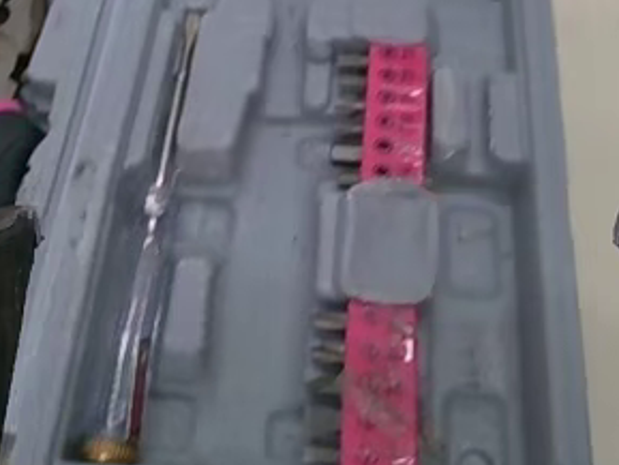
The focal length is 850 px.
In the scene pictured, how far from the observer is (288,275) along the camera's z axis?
21.2 centimetres

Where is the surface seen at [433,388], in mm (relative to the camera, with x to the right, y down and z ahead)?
(28, 36, 201)

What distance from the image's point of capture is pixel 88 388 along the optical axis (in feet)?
0.629

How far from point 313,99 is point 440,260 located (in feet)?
0.183

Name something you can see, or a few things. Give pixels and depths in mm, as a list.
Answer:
- pink bit strip (382, 376): 190 mm

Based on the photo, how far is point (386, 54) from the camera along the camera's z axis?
231 millimetres

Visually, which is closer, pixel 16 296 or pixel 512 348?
pixel 16 296

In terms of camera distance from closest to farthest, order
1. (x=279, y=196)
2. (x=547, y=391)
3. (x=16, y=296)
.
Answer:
(x=16, y=296) < (x=547, y=391) < (x=279, y=196)

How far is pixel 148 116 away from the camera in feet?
0.737

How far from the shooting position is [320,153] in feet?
0.743

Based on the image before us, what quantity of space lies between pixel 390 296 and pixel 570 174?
71 millimetres

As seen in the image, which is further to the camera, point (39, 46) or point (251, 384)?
point (39, 46)

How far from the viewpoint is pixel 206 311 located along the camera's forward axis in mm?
204

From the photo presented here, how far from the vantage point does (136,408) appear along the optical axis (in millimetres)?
192

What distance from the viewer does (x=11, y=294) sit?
92 millimetres

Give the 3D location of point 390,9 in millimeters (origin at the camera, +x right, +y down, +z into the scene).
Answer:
(23, -64, 238)

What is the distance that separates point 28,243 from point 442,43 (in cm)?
16.8

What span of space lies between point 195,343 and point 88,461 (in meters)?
0.035
